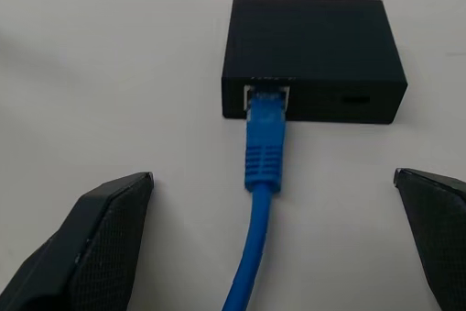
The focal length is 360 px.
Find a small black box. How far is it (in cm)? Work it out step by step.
Position in the image: (329, 49)
Edges: (225, 56), (400, 62)
Size in the image = sqrt((400 - 225)^2 + (62 - 56)^2) = 175 px
Actual size: about 5.7 cm
Distance from the camera = focal length * actual size / size in the image = 360 * 5.7 / 175 = 11.7 cm
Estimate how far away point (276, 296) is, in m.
0.091
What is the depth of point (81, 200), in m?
0.074
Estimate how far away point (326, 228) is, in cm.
10.2
